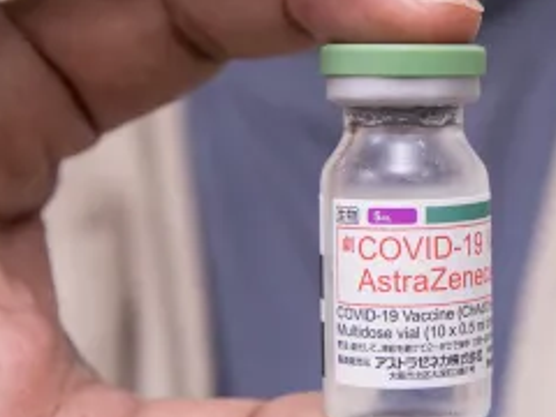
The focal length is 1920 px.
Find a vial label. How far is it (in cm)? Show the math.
Pixel: (413, 293)
Endpoints: (408, 388), (415, 202)
Apparent size = √((415 - 408)² + (388 - 202)²) = 186 px
Actual size ≈ 2.3 cm
Depth = focal length × actual size / apparent size = 1920 × 2.3 / 186 = 23.7 cm
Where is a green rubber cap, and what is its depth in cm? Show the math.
Pixel: (401, 61)
Endpoints: (320, 59), (485, 61)
Apparent size = √((485 - 320)² + (61 - 59)²) = 165 px
Actual size ≈ 2.0 cm
Depth = focal length × actual size / apparent size = 1920 × 2.0 / 165 = 23.3 cm
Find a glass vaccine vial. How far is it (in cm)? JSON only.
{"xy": [404, 244], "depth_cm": 23.6}
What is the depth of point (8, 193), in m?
0.263
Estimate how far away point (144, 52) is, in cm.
26.9
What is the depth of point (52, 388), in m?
0.255
